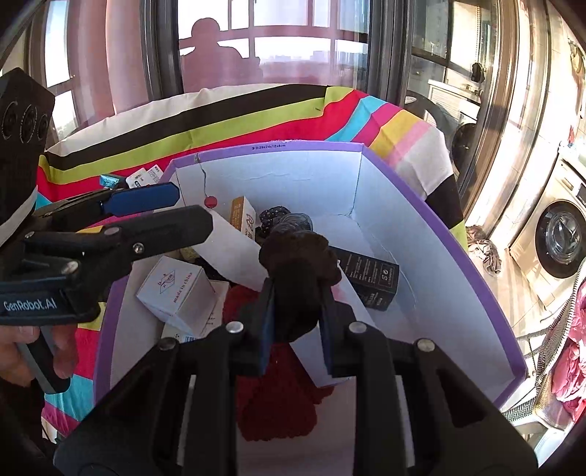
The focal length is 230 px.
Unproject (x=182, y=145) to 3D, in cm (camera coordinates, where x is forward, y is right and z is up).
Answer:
(41.5, -24.1, 17.5)

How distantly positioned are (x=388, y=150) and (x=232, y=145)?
30.4cm

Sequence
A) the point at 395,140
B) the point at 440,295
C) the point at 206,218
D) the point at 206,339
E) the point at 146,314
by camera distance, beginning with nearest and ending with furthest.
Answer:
the point at 206,339, the point at 206,218, the point at 146,314, the point at 440,295, the point at 395,140

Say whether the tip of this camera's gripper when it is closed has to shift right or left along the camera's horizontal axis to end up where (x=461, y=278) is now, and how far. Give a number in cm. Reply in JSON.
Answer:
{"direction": "right", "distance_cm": 12.2}

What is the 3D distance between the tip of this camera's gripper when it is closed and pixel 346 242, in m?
0.177

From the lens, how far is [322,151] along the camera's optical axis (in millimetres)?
268

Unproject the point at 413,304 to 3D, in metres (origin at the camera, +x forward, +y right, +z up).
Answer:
(0.200, 0.121, -0.079)

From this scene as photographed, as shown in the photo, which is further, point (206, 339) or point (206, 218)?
point (206, 218)

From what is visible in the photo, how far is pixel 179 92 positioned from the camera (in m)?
0.426

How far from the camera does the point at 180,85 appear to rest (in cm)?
42.0

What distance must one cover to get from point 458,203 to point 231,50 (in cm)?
56.1

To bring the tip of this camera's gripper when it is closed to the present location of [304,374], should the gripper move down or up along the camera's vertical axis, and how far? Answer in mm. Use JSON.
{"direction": "down", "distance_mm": 75}

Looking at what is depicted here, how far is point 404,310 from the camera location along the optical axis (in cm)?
21.2

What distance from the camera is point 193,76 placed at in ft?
1.396

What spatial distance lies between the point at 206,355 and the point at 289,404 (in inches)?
4.45

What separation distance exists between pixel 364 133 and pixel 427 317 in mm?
270

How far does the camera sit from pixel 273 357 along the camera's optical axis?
14.9 centimetres

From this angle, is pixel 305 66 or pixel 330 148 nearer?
pixel 330 148

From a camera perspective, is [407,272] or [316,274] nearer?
[316,274]

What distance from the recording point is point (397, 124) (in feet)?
0.827

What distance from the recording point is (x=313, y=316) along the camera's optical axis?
0.098m

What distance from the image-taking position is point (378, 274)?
20.9 cm

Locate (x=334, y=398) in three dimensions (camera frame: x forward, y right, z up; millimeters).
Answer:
(152, 34, -148)

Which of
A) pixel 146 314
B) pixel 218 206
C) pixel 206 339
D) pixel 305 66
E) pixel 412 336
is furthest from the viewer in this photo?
pixel 305 66

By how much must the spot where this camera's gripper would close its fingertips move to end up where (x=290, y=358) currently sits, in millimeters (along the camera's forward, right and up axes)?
(22, -5, -63)

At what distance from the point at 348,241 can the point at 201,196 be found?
0.202 meters

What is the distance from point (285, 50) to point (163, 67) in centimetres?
29.9
